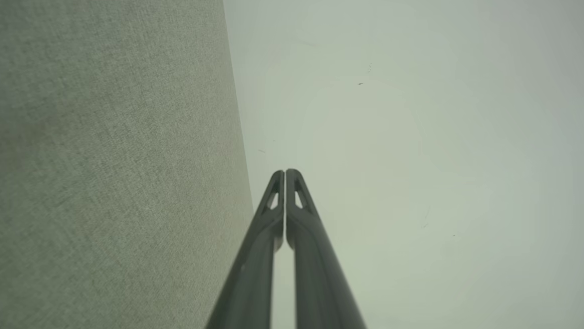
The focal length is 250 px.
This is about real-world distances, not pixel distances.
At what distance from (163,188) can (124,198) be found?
0.149 ft

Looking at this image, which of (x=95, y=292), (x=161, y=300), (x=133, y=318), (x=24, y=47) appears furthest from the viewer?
(x=161, y=300)

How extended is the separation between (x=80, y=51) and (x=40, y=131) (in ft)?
0.184

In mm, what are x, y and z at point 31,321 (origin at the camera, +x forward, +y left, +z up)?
(110, 138, -83)

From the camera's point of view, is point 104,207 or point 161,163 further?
point 161,163

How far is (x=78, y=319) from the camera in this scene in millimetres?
136

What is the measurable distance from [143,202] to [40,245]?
0.256 ft

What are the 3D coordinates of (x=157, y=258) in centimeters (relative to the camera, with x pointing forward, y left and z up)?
(20.9, 12.2, -8.5)

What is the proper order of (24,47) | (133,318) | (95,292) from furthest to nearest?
(133,318), (95,292), (24,47)

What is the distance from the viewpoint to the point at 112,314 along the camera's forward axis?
0.526 ft

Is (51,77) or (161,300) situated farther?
(161,300)

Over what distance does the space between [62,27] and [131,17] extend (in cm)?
6.5

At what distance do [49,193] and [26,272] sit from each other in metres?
0.042

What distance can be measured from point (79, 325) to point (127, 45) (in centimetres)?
19.6

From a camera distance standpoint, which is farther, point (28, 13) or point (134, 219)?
point (134, 219)

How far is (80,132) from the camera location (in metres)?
0.137

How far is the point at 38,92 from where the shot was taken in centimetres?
11.4

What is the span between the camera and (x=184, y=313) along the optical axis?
0.836 ft

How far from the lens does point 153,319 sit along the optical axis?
0.203m

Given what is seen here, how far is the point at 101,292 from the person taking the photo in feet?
0.500

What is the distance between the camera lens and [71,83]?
131mm

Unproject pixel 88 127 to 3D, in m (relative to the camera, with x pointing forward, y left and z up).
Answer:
(0.143, 0.128, 0.023)

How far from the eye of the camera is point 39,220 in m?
0.115
